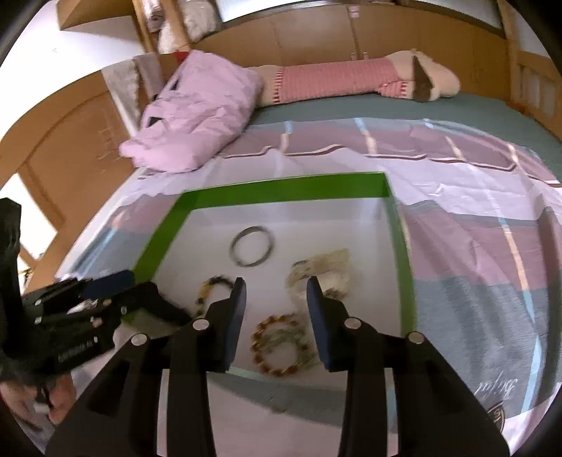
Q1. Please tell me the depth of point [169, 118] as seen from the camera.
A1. 52.3cm or so.

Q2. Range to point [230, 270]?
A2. Close to 26.2cm.

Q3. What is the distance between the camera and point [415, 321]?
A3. Approximately 10.4cm.

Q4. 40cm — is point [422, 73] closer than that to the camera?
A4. No.

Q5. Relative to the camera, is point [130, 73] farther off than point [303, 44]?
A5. No.

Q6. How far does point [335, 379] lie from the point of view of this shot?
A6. Roughly 14.7cm from the viewpoint.

